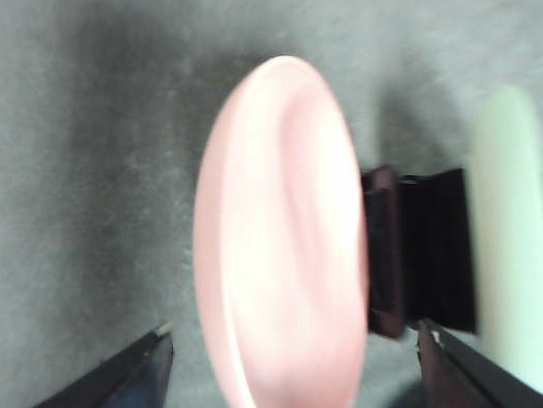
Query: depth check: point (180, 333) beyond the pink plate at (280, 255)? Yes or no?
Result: yes
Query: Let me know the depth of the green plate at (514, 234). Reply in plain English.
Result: Its depth is about 20.8 centimeters.
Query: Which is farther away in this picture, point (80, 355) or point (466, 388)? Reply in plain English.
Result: Point (80, 355) is more distant.
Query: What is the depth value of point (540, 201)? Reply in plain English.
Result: Roughly 21.4 centimeters.
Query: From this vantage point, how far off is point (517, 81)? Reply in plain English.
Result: Approximately 43.6 centimeters.
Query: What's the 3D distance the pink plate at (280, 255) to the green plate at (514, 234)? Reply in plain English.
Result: It comes to 12.0 centimeters.
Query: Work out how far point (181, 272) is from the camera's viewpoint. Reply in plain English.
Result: Looks like 31.4 centimeters.
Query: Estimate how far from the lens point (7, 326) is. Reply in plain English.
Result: 27.9 centimeters or so.
